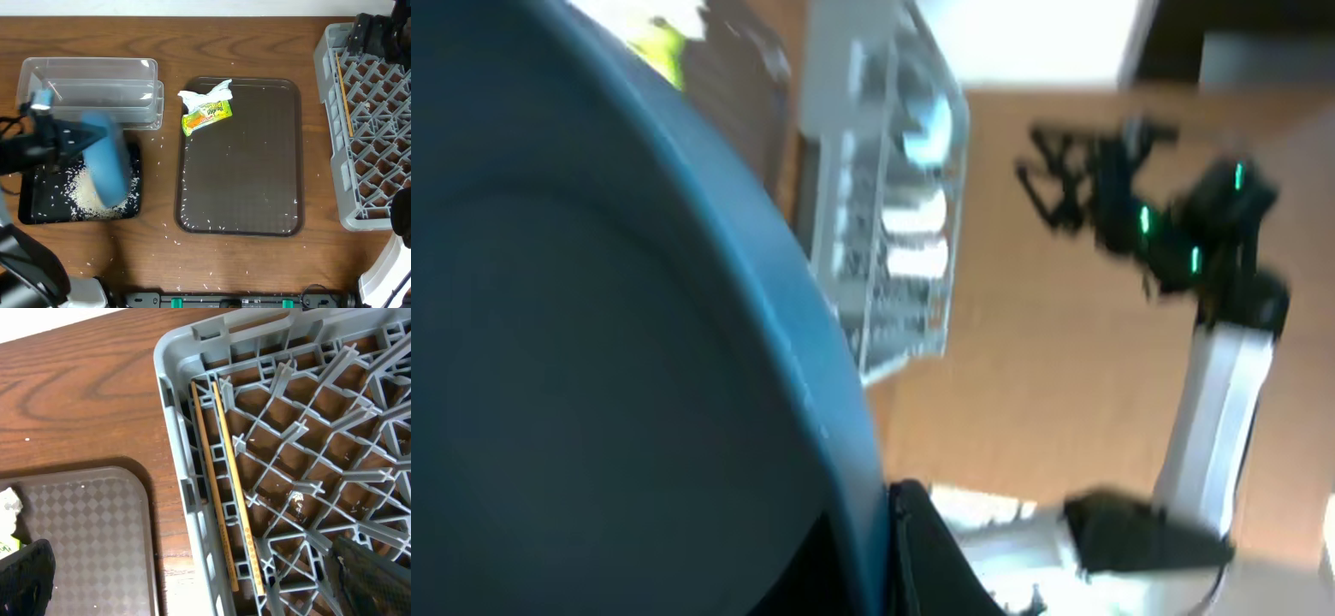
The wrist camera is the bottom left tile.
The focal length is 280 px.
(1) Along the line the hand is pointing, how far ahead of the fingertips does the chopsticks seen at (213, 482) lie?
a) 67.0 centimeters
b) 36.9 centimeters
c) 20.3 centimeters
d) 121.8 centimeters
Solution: c) 20.3 centimeters
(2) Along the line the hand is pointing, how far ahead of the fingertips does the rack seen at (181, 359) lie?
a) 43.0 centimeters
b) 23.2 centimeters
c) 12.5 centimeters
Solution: b) 23.2 centimeters
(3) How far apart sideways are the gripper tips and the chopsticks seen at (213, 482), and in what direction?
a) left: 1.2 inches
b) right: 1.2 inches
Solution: b) right: 1.2 inches
